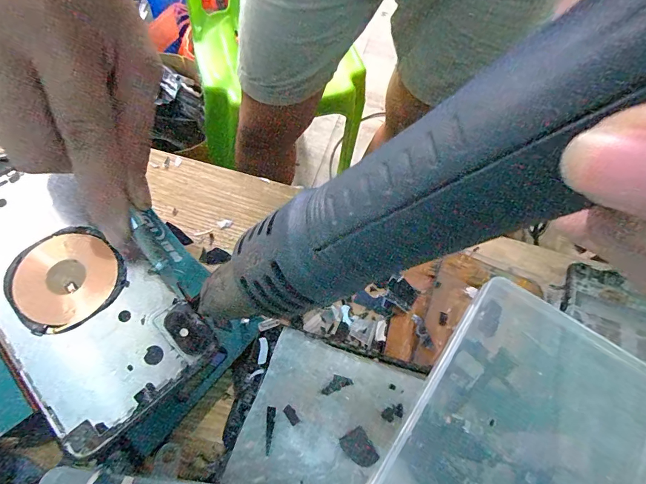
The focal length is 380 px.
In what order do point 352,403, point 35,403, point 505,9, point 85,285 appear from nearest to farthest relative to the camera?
point 35,403 < point 85,285 < point 352,403 < point 505,9

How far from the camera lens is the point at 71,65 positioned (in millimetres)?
141

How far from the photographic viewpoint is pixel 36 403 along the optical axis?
15.0cm

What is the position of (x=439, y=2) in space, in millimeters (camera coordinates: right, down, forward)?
(140, -293, 481)

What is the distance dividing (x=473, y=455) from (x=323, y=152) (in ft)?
3.788

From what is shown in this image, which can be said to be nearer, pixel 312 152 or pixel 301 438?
pixel 301 438

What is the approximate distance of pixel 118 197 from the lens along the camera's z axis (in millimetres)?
165

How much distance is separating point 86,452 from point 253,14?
0.518 metres

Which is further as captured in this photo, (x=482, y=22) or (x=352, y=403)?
(x=482, y=22)

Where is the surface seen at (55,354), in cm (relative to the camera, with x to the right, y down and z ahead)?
(-12.1, 5.1, 16.0)

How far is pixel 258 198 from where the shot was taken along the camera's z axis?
29.5cm

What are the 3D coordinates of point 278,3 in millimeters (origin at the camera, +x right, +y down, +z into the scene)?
(-57, -297, 470)

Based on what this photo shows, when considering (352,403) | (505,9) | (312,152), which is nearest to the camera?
(352,403)

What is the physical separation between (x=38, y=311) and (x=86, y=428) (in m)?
0.059

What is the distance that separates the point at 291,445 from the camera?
192 mm

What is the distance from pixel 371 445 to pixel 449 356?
66mm

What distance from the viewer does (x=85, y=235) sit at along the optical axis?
0.610 feet

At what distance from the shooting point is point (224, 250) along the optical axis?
0.274 meters

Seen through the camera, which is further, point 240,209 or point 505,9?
point 505,9

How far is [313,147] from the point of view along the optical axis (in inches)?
49.75

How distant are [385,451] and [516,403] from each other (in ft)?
0.257

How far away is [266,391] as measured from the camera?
0.198m

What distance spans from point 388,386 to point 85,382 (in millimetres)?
151
